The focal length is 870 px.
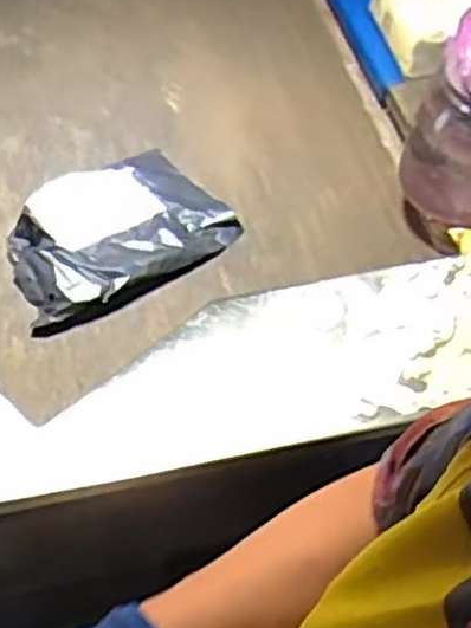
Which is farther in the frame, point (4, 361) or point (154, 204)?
point (154, 204)

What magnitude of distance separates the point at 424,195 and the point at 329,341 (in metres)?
0.186

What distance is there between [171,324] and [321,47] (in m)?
0.435

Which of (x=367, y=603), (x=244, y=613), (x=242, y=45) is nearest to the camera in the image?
(x=367, y=603)

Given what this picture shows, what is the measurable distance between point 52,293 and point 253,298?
0.591ft

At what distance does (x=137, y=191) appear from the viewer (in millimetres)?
861

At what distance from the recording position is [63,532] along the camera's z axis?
2.392 feet

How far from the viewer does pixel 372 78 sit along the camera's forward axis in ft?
3.435

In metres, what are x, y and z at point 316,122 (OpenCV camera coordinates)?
(0.084, -0.201, 0.980)

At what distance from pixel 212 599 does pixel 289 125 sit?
23.92 inches

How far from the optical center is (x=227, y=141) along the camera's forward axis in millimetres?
949

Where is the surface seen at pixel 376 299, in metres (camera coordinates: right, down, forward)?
(0.123, -0.010, 0.794)

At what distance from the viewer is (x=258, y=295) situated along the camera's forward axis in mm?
782

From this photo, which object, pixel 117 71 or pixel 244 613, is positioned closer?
pixel 244 613

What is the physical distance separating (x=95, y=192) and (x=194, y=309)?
0.150 meters

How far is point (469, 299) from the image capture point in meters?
0.795

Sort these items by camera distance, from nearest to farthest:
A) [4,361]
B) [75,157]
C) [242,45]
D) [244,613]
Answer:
[244,613] < [4,361] < [75,157] < [242,45]

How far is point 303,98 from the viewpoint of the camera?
1001mm

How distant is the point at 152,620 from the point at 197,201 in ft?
1.632

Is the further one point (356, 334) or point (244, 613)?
point (356, 334)

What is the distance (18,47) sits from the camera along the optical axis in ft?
3.357

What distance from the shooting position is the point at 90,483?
26.16 inches

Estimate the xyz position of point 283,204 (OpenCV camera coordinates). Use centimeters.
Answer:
(4.6, -10.9, 91.1)
